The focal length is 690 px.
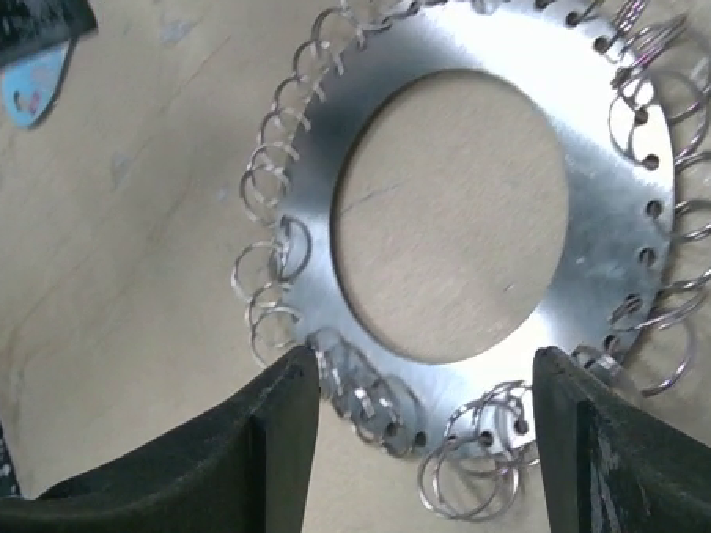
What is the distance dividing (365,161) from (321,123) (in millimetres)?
26

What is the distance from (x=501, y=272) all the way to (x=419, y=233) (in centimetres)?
3.2

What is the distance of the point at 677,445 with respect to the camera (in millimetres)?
85

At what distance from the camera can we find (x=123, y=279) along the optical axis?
12.89 inches

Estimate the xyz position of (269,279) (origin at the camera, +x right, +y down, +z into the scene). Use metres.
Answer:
(-0.031, 0.005, 0.255)

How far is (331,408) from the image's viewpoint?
0.228 meters

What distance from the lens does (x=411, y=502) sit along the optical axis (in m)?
0.202

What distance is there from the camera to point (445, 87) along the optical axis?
0.675 ft

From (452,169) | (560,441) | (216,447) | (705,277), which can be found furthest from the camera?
(452,169)

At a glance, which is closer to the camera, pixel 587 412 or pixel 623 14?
pixel 587 412

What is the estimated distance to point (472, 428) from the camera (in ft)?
0.617

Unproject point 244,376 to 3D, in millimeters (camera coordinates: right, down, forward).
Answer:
(-41, 41, 261)

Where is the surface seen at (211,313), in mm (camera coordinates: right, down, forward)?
(-56, 19, 279)

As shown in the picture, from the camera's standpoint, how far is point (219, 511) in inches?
3.20

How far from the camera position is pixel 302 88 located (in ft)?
0.824

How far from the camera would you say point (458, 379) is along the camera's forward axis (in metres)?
0.193

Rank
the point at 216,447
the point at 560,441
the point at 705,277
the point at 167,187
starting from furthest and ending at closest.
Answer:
the point at 167,187 → the point at 705,277 → the point at 560,441 → the point at 216,447

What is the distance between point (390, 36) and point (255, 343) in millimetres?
119

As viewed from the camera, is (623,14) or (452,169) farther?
(452,169)

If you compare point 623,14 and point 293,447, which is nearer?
point 293,447

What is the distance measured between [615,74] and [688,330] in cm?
6.7

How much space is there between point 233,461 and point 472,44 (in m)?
0.152
